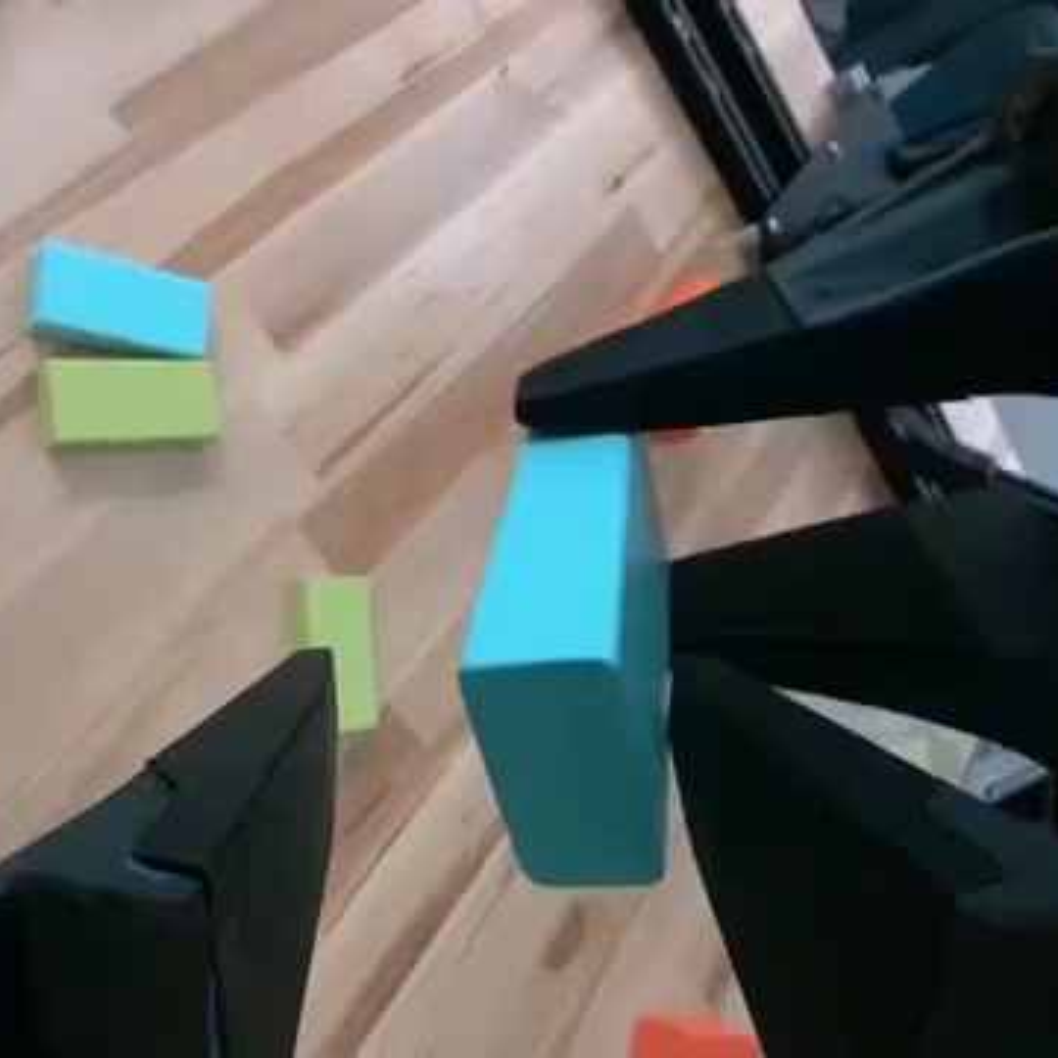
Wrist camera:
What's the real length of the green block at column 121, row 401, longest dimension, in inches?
roughly 2.4 inches
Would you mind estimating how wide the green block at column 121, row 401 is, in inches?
roughly 1.2 inches
